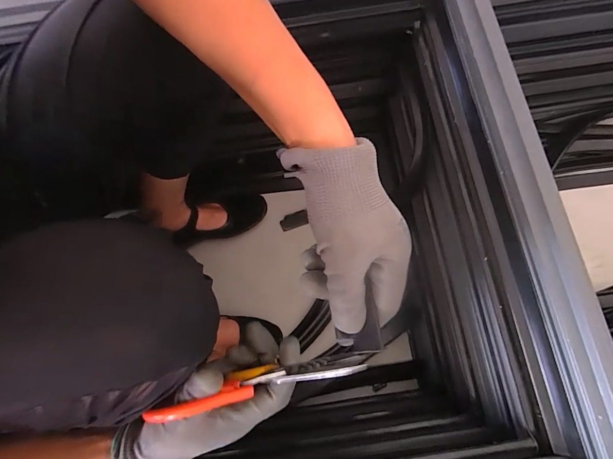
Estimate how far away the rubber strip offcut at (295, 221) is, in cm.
68.6
